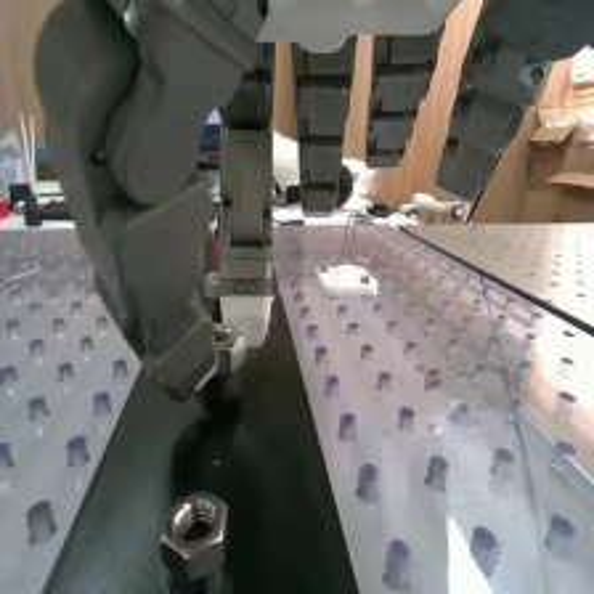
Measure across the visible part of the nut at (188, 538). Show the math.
Actual size ≈ 1.2 cm
Opposite edges: (163, 538), (224, 538)
Size in pixels = 224 − 163 = 61 px
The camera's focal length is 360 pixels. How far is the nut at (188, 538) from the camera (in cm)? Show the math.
Distance from the camera = focal length × actual size ÷ size in pixels = 360 × 1.2 ÷ 61 = 7.1 cm
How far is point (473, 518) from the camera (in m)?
0.106
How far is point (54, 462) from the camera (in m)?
0.123
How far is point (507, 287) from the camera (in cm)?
28.6
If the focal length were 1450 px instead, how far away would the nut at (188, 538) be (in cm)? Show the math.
Distance from the camera = focal length × actual size ÷ size in pixels = 1450 × 1.2 ÷ 61 = 28.5 cm
